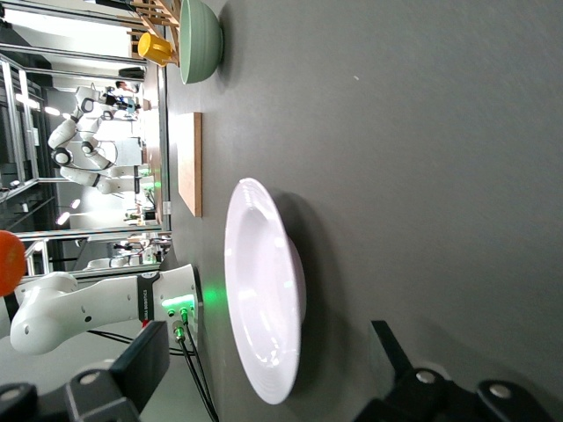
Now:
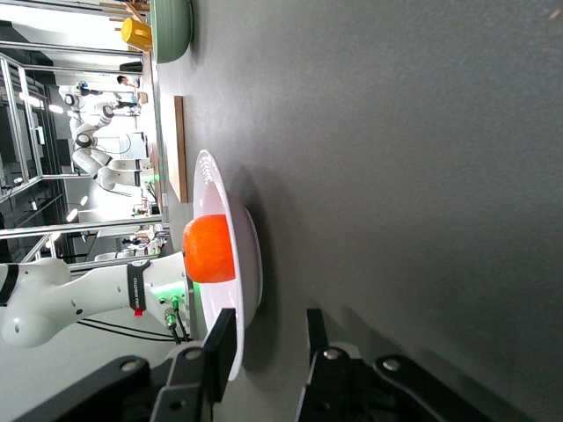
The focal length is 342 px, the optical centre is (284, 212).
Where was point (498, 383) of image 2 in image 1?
out of view
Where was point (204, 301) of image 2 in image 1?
[234, 320]
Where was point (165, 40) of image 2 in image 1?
[197, 62]
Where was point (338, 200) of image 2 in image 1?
[410, 244]
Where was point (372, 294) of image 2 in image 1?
[448, 334]
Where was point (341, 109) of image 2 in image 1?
[419, 163]
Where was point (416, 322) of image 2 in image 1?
[501, 364]
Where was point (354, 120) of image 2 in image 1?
[434, 175]
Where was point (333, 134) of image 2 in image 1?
[408, 183]
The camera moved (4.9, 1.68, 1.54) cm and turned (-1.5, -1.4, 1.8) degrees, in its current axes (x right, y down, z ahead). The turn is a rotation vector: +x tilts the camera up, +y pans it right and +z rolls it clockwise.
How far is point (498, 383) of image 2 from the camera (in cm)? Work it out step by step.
In image 1: out of view, so can't triangulate
Depth ≈ 10.1 cm
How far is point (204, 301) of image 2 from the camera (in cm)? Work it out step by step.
In image 1: (234, 320)
Lens distortion: small
With the camera's turn undone = (234, 320) rotated by (1.5, 1.4, -1.8) degrees = (246, 311)
Shift in x = 246 - 204 = 42 px
Pixels from centre = 246 - 284 = -38 px
Depth = (focal length · move right - pixels from centre · move ahead) / shift = (342 · 4.9 - (-38) · 1.54) / 42 = (1675.8 - (-58.52)) / 42 = 1734.32 / 42 = 41.3 cm
